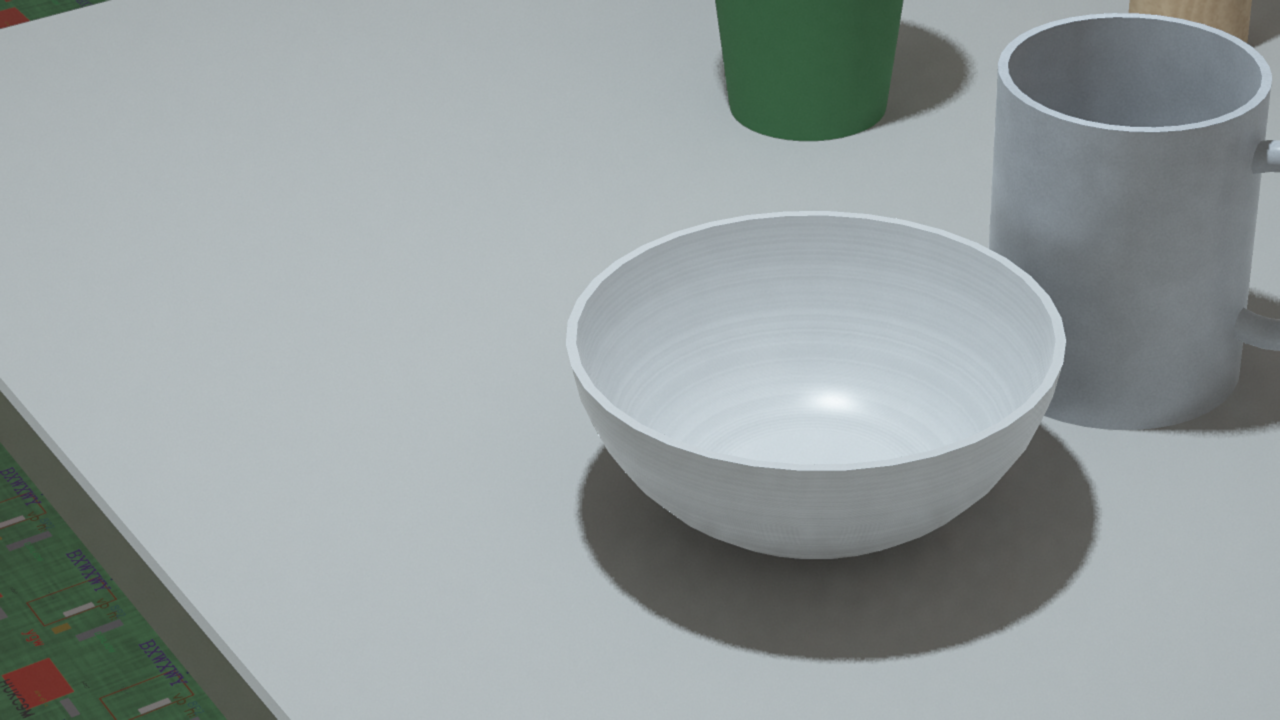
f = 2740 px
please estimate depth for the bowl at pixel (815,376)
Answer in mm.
869mm

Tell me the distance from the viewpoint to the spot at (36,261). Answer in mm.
968mm

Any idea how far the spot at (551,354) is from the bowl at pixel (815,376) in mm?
94mm

